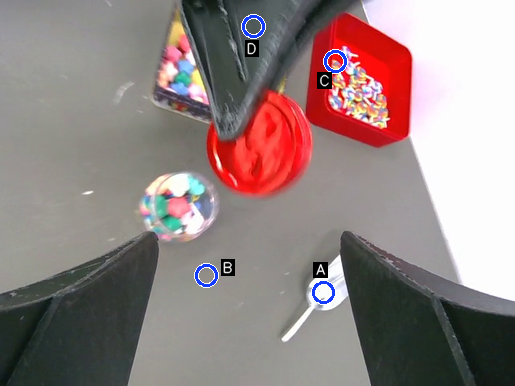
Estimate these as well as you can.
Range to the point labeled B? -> ~42.3 centimeters
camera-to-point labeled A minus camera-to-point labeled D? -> ~30.4 centimeters
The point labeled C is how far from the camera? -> ~56.3 centimeters
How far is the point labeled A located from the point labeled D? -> ~39.6 centimeters
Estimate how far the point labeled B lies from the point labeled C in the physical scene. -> ~43.0 centimeters
